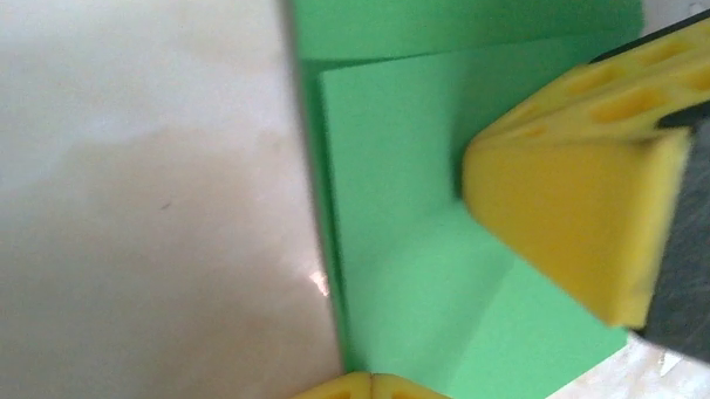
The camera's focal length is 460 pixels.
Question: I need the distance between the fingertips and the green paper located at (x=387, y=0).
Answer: Right now, the green paper located at (x=387, y=0) is 7.6cm from the gripper tips.

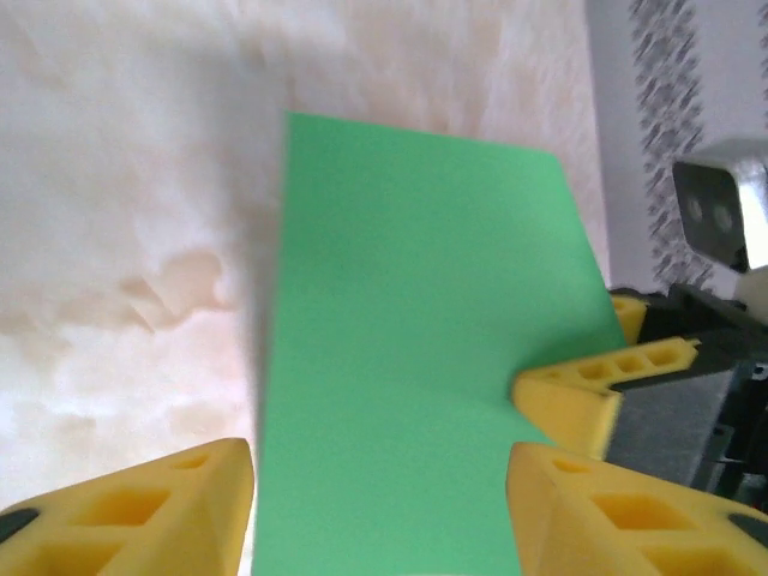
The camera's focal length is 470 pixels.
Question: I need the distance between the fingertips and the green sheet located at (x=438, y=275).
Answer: Right now, the green sheet is 8.5cm from the gripper tips.

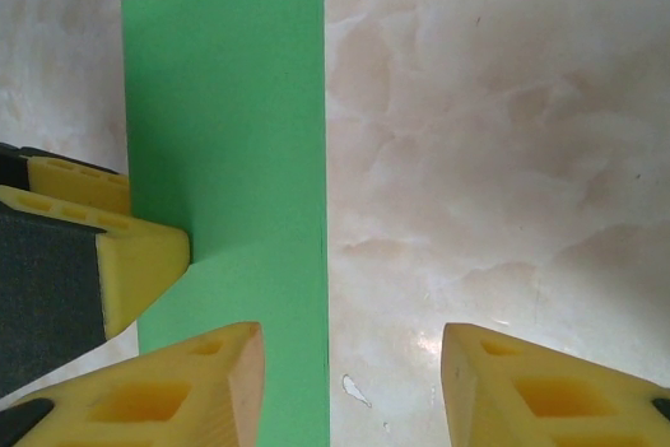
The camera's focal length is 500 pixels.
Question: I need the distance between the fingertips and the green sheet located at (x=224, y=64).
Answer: Right now, the green sheet is 11.6cm from the gripper tips.

